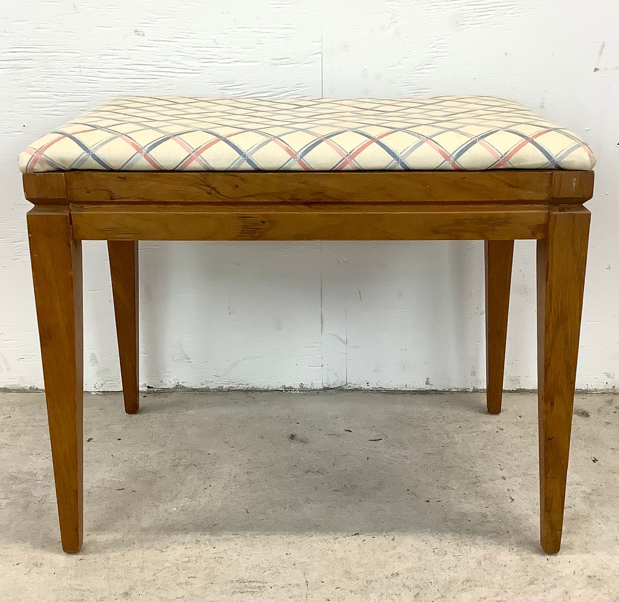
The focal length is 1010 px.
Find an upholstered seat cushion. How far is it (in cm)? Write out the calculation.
Pixel: (305, 135)
Opposite edges: (19, 157), (574, 135)
Size in pixels = √((574 − 19)² + (157 − 135)²) = 555 px
True size ≈ 50.5 cm
Depth = focal length × true size / size in pixels = 1010 × 50.5 / 555 = 91.9 cm
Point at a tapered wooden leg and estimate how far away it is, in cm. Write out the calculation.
Pixel: (557, 356)
Opposite edges: (549, 551), (564, 208)
Size in pixels = √((564 − 549)² + (551 − 208)²) = 343 px
True size ≈ 33.1 cm
Depth = focal length × true size / size in pixels = 1010 × 33.1 / 343 = 97.5 cm
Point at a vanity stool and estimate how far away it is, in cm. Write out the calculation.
Pixel: (305, 200)
Opposite edges: (28, 226), (587, 222)
Size in pixels = √((587 − 28)² + (226 − 222)²) = 559 px
True size ≈ 51.8 cm
Depth = focal length × true size / size in pixels = 1010 × 51.8 / 559 = 93.6 cm
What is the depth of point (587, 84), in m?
1.272
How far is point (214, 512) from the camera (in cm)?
109.5
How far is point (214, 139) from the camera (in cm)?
92.0
